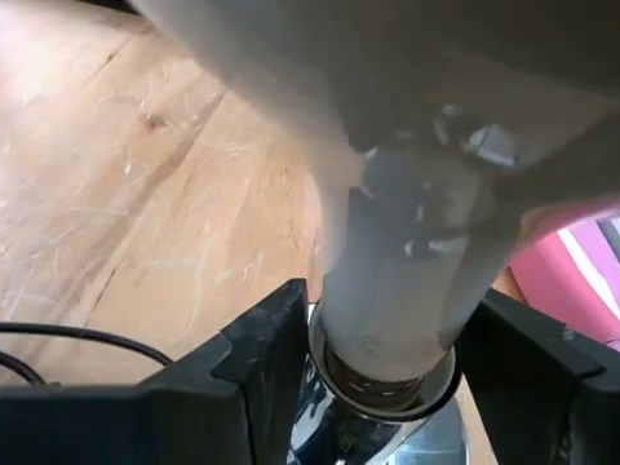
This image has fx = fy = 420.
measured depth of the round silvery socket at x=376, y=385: 9 centimeters
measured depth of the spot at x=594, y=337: 18 centimeters
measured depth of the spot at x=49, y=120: 26 centimeters
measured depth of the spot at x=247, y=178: 26 centimeters
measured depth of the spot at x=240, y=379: 6 centimeters
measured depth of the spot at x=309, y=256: 22 centimeters
